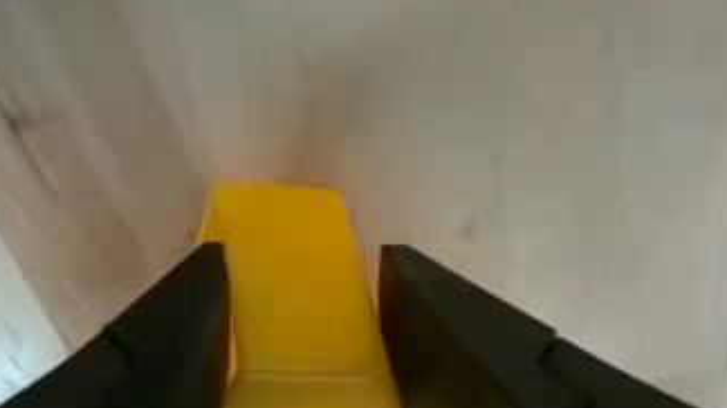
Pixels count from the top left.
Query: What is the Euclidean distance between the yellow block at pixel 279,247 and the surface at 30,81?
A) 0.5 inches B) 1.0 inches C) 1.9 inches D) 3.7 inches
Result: C
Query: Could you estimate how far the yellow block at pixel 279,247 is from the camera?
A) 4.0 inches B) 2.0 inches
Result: A
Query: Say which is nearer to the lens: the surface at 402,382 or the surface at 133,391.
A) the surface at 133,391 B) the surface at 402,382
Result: A
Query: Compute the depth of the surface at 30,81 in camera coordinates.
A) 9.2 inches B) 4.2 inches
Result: B
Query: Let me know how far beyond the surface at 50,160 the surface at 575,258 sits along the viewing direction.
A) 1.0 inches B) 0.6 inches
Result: A
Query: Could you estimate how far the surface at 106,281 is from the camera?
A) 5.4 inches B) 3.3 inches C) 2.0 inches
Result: A
